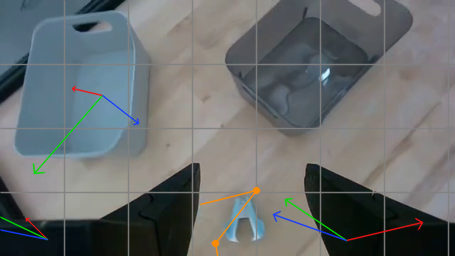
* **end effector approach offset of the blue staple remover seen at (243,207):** 0.153 meters
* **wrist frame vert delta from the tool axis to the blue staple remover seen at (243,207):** down by 0.142 meters
